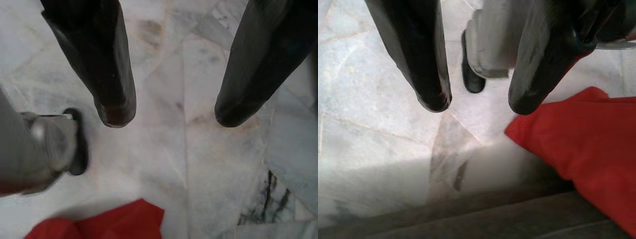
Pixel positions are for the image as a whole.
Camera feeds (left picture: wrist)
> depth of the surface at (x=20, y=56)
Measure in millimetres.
583
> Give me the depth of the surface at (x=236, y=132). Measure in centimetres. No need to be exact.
64
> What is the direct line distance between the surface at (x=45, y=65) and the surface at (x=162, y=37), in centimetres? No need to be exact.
38
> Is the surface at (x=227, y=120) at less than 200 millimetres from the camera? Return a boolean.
true
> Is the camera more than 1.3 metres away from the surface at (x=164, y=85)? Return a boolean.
false
